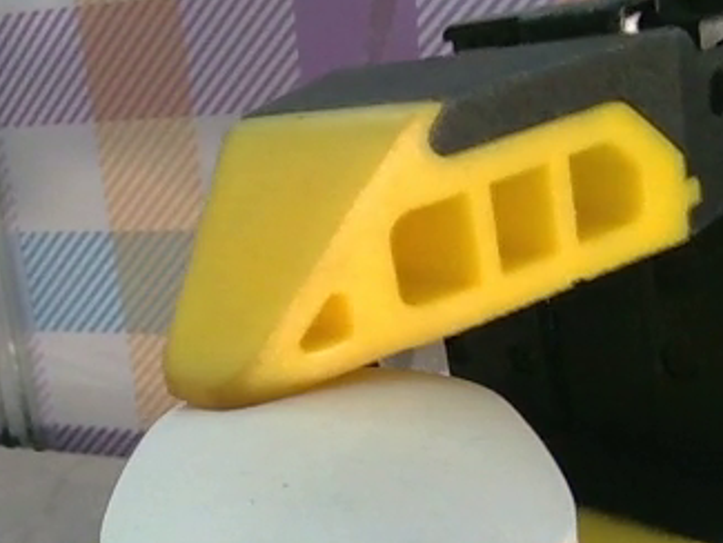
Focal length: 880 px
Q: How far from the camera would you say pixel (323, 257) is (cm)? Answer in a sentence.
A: Pixel (323, 257) has a depth from the camera of 8.7 centimetres.
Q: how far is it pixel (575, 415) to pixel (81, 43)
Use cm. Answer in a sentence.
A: The distance from pixel (575, 415) to pixel (81, 43) is 60.0 centimetres.
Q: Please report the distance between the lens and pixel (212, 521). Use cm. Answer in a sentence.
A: The estimated depth of pixel (212, 521) from the camera is 6.7 centimetres.
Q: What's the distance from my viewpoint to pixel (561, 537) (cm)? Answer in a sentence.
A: The camera sees pixel (561, 537) at a depth of 6.5 centimetres.
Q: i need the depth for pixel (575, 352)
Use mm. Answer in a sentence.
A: From where the picture was taken, pixel (575, 352) is about 158 millimetres away.
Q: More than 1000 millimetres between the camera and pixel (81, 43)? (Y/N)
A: N
